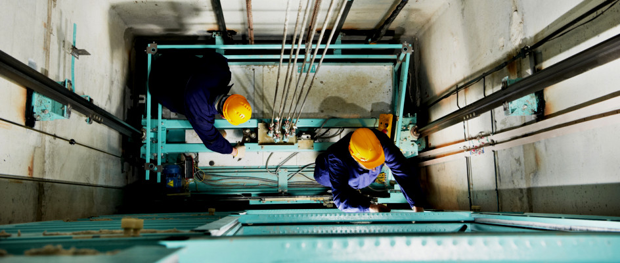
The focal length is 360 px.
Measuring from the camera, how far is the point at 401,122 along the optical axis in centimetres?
365

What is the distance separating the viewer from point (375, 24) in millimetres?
4020

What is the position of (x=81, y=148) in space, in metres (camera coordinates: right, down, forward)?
(-1.80, 0.14, 2.86)

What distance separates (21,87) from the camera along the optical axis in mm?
2105

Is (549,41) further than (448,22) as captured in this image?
No

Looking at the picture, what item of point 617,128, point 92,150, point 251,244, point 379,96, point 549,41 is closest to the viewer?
point 251,244

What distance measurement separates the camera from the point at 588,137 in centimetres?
195

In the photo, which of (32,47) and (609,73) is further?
(32,47)

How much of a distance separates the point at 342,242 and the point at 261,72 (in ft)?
10.2

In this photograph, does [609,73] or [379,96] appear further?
[379,96]

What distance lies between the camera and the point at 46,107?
2.22 m

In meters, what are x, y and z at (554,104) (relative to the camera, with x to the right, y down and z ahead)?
(1.46, -0.16, 2.17)

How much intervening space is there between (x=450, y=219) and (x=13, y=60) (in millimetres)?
2587

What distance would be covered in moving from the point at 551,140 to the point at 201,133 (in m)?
2.61

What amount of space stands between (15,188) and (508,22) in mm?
3305

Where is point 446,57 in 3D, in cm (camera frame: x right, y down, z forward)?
(135, -73, 360)

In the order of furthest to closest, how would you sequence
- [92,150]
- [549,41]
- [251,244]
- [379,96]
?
[379,96], [92,150], [549,41], [251,244]

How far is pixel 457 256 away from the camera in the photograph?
104 cm

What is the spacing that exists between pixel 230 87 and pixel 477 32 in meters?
2.34

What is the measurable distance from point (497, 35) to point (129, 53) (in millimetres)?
3640

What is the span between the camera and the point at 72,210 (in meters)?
2.69

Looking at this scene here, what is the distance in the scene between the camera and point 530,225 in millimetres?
1804

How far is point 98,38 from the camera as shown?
3.22 metres
